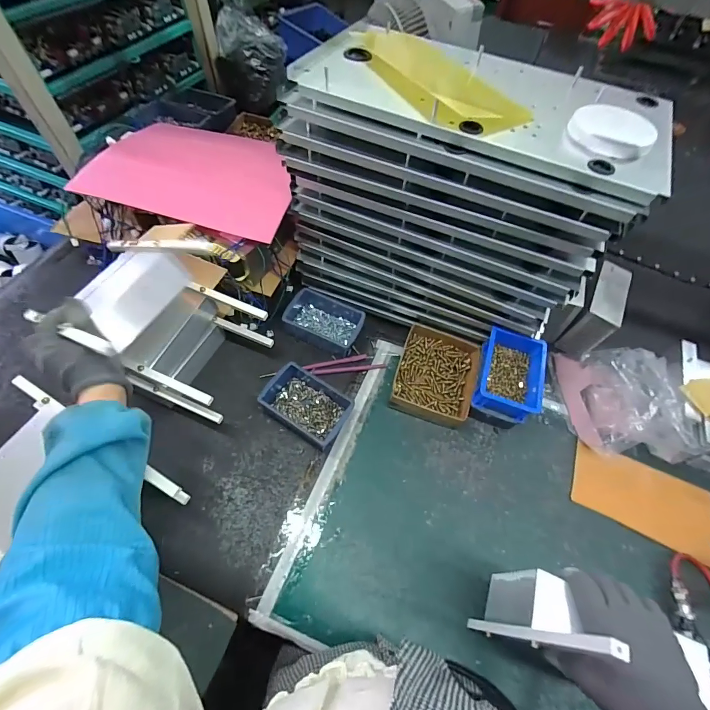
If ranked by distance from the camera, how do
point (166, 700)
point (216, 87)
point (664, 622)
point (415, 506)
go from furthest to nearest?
point (216, 87), point (415, 506), point (664, 622), point (166, 700)

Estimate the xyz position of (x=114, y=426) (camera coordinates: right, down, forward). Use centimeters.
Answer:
(-25.5, 7.6, 37.6)

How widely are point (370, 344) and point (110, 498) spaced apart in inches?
19.51

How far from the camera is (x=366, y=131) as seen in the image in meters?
0.485

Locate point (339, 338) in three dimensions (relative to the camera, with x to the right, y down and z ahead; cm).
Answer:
(-3.1, -3.4, 71.6)

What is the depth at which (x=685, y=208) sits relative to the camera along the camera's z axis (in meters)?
1.344

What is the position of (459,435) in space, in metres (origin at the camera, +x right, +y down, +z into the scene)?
(0.187, 0.144, 0.634)

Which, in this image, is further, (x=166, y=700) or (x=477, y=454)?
(x=477, y=454)

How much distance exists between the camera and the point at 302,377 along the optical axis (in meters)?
0.657

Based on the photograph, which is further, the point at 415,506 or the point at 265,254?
the point at 265,254

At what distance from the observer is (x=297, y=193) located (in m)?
0.607

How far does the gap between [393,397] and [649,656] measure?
1.355ft

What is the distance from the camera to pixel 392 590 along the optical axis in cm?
50.9

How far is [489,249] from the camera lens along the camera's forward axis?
0.538 metres

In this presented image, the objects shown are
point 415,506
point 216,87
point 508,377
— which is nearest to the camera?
point 415,506

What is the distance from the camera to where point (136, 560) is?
0.990ft

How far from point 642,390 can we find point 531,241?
34.1cm

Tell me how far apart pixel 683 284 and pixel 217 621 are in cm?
123.8

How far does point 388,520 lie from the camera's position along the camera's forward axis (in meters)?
0.555

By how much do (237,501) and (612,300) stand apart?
758mm

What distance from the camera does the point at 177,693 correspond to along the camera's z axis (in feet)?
0.723

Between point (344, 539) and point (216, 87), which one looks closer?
point (344, 539)

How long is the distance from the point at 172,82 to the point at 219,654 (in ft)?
4.625
